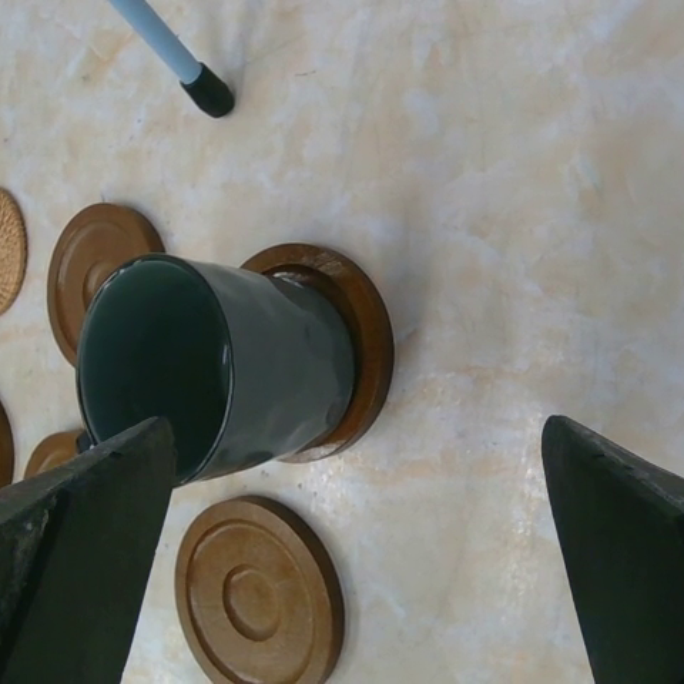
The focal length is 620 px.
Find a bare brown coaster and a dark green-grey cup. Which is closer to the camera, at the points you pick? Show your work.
Bare brown coaster: at (258, 583), depth ≈ 32.6 cm
Dark green-grey cup: at (250, 355), depth ≈ 21.9 cm
Compare the depths: 21.9 < 32.6
Answer: dark green-grey cup
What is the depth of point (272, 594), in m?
0.32
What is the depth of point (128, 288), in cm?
25.1
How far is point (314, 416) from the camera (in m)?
0.26
